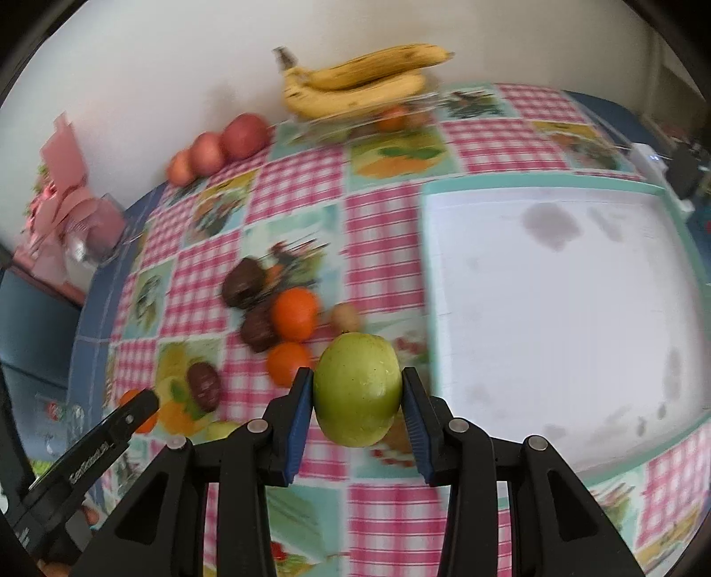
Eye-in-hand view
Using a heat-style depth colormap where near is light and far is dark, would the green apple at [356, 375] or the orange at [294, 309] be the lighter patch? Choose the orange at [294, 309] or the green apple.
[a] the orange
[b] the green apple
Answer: b
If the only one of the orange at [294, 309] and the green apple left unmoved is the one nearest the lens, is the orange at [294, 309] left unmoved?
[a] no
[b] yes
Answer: a
